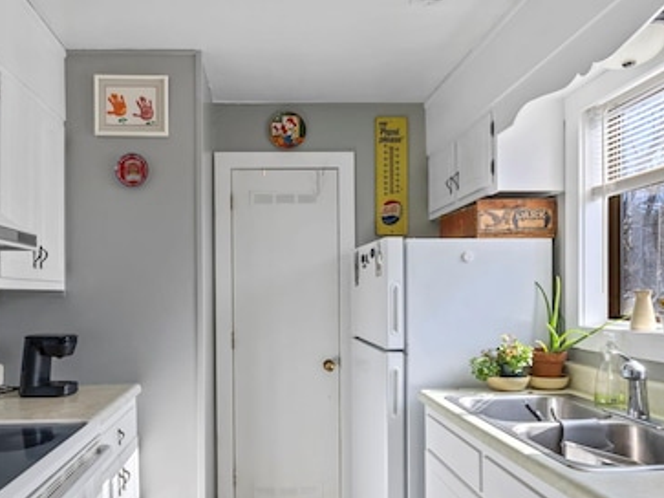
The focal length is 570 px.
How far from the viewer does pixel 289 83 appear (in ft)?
10.3

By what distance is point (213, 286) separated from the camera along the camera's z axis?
325cm

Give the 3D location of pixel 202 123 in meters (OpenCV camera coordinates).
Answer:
(-0.61, -0.58, 2.68)

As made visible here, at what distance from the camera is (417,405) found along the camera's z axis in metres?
2.43

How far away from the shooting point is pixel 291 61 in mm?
2849

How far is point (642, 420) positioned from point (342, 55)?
6.50 feet

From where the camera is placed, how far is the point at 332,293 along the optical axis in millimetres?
3373

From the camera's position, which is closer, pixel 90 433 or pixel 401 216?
pixel 90 433

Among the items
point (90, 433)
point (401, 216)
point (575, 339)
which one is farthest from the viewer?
point (401, 216)

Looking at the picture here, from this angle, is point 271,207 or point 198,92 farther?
point 271,207

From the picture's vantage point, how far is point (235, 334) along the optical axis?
328cm

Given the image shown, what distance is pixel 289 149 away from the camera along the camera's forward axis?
3430 mm

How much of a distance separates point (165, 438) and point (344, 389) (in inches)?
46.1

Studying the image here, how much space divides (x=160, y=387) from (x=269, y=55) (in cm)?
164

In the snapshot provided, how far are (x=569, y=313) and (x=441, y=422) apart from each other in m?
0.77

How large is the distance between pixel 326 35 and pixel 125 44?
903 mm

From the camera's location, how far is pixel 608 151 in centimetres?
243

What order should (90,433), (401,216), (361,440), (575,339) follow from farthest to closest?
1. (401,216)
2. (361,440)
3. (575,339)
4. (90,433)

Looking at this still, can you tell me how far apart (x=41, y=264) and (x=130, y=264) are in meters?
0.40

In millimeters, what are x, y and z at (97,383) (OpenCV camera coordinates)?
(-1073, 615, 2476)

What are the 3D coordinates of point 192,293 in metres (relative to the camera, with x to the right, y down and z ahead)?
(-0.65, 0.21, 2.57)

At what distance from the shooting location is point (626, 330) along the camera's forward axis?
2.10m
